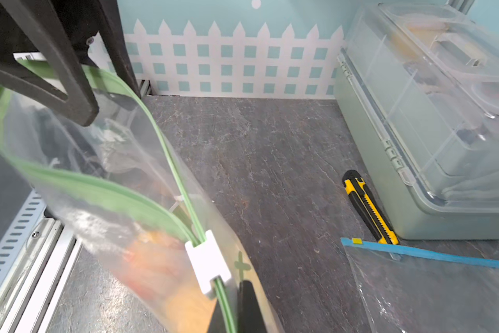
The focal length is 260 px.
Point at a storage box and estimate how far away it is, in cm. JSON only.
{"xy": [494, 140], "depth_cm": 28.9}
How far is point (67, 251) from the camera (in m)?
0.408
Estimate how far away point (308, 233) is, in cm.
43.8
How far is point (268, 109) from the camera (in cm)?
65.1
